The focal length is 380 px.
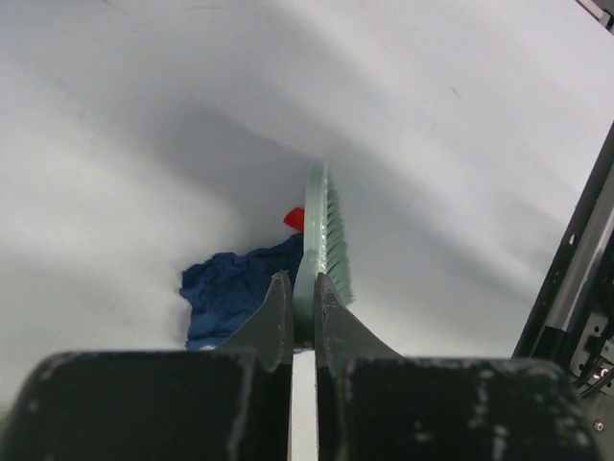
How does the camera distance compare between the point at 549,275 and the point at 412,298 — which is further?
the point at 549,275

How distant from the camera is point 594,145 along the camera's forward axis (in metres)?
0.380

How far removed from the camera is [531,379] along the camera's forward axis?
0.037m

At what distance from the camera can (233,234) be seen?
281 mm

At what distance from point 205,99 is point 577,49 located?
14.59 inches

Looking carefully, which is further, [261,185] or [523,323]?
[523,323]

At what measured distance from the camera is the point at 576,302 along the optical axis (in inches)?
14.53

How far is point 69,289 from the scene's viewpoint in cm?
25.2

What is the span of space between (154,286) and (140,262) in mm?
20

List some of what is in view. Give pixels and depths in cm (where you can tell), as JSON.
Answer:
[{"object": "brush", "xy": [321, 235]}, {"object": "red scrap", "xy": [295, 219], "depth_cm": 29.3}, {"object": "blue scrap", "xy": [235, 293], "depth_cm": 27.9}]

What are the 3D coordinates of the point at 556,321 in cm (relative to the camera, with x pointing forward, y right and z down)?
(36.9, 24.5, 8.7)

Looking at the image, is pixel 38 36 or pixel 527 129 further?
pixel 527 129

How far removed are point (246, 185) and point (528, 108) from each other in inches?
11.09

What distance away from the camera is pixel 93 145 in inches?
10.12

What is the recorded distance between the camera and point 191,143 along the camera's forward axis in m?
0.274

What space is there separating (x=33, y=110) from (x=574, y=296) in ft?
1.598

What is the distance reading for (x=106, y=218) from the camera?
258 mm

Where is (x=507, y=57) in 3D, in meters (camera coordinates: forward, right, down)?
(0.351, 0.186, -0.167)
